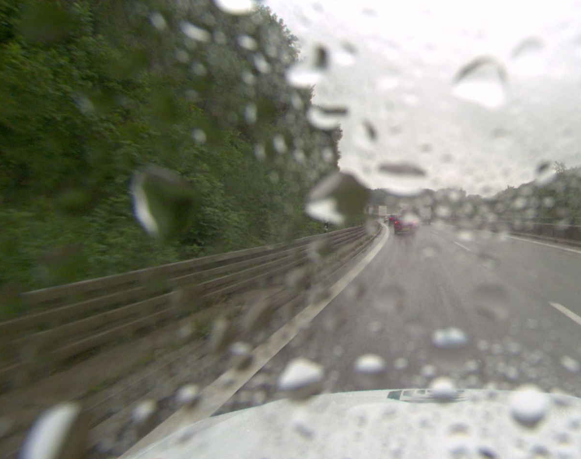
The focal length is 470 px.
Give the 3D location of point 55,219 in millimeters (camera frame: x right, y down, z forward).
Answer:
(-2957, -158, 7427)

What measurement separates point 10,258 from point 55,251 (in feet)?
2.39

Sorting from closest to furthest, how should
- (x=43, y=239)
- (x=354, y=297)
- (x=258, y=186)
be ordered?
(x=43, y=239) → (x=354, y=297) → (x=258, y=186)

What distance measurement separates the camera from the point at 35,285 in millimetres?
5228

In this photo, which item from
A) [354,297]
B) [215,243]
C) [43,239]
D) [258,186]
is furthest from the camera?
[258,186]

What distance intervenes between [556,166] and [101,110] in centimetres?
4731

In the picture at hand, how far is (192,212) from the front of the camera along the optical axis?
9.74m

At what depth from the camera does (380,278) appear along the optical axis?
11.1 metres

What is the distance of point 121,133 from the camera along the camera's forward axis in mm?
9525

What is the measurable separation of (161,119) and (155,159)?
2825 millimetres

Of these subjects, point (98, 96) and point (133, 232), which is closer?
point (133, 232)

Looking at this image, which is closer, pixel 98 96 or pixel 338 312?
pixel 338 312

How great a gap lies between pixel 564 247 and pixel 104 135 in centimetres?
1649

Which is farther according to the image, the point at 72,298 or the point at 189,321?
the point at 189,321

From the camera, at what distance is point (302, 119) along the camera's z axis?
5258 centimetres

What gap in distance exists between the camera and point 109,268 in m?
5.84

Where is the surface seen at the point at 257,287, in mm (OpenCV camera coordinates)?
(-492, 1090, 9587)

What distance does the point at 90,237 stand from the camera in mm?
7358

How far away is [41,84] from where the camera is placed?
8.65 meters

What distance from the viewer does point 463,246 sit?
68.9ft

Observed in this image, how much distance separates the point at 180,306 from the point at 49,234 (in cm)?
166

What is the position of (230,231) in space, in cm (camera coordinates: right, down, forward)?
(-104, 3, 1010)

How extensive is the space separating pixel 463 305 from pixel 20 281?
5.65m
